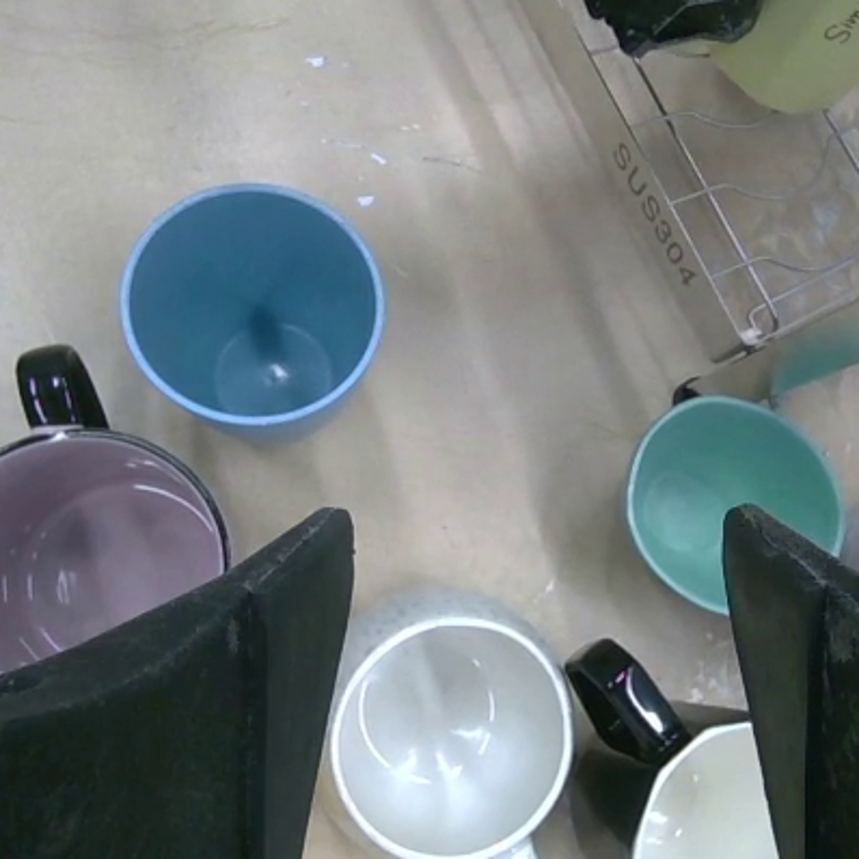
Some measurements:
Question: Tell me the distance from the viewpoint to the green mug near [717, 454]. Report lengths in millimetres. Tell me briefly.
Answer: The camera is 373 millimetres from the green mug near [717, 454].

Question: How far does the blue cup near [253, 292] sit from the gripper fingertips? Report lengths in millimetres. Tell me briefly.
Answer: The fingertips are 231 millimetres from the blue cup near [253, 292].

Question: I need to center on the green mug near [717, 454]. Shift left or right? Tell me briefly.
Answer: Right for the green mug near [717, 454].

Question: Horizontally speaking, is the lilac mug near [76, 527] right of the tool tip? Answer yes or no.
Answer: no

